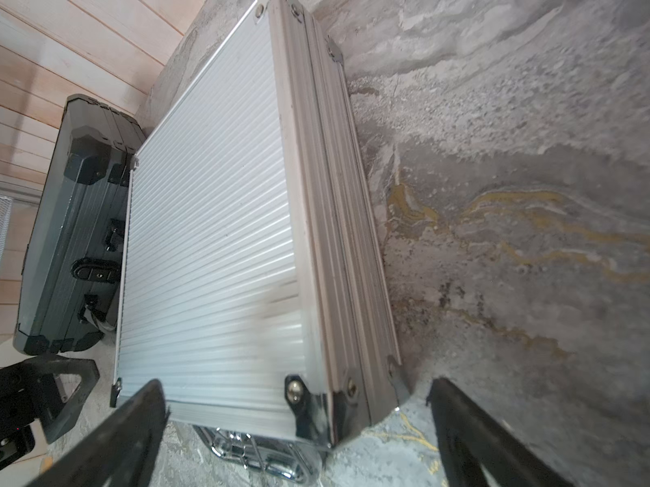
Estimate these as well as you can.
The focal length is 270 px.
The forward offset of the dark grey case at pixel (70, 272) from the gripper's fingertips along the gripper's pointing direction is 238 mm.
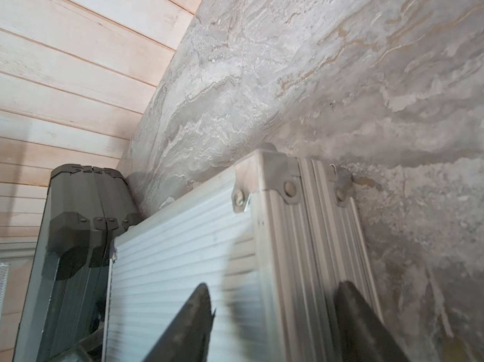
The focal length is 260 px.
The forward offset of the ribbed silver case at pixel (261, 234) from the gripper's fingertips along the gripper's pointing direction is 7 mm.
